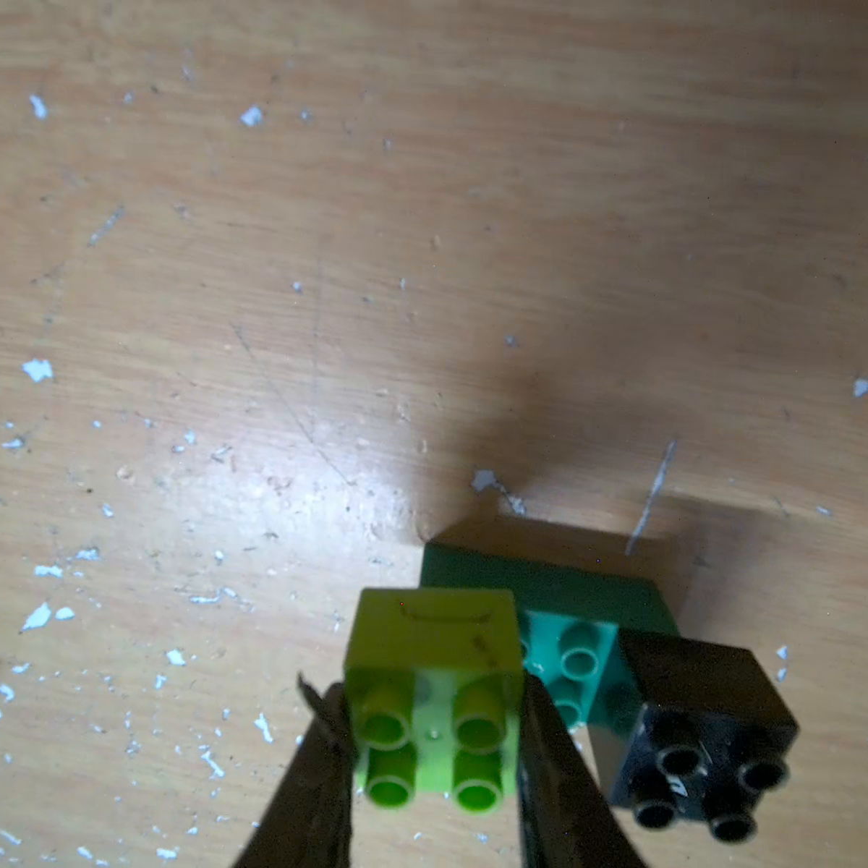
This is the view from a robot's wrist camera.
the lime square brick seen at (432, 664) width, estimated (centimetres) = 2.9
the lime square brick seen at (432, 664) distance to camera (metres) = 0.081
